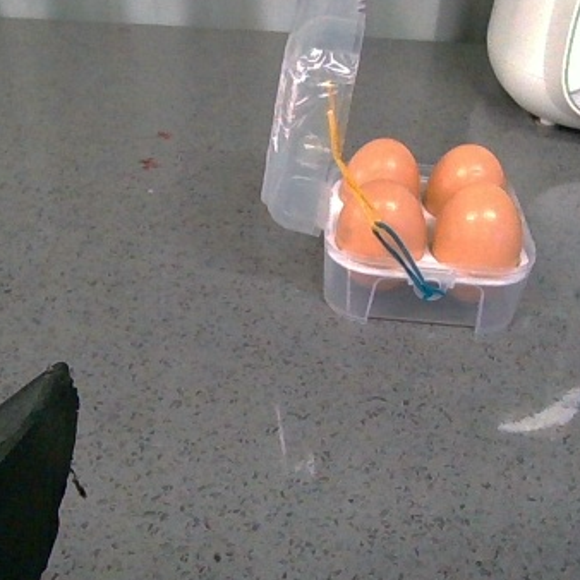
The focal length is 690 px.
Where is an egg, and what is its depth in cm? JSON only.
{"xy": [469, 165], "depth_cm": 34.7}
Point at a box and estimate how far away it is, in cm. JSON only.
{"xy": [320, 50], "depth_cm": 27.3}
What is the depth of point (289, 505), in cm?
24.2
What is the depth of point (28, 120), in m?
0.513
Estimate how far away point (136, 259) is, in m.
0.364
